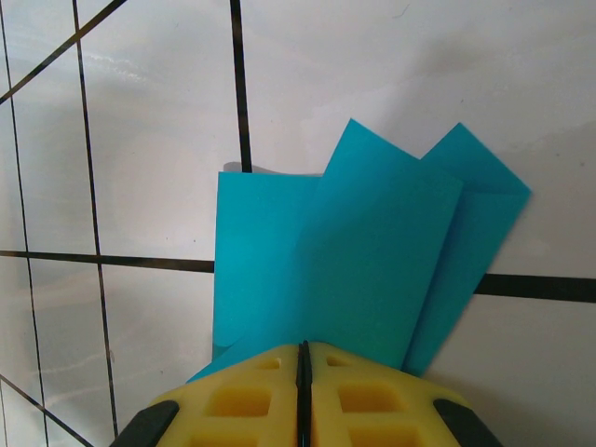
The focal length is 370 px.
Which has the larger distance to the camera, pixel (257, 32) or pixel (546, 179)? pixel (257, 32)
What's the distance to the teal paper at (372, 251) from the camera position (cm)? about 7.8 centimeters
Can you tell how far pixel (43, 225) is from the camera (cm)? about 20.6 centimeters
Pixel (533, 332) or pixel (258, 148): which one is nearer the camera? pixel (533, 332)
From the camera's point of view, which is nearer: pixel (290, 120) or pixel (60, 115)? pixel (290, 120)
how far between the teal paper at (372, 251) and pixel (533, 332)
Give it in cm. about 3.2 centimeters
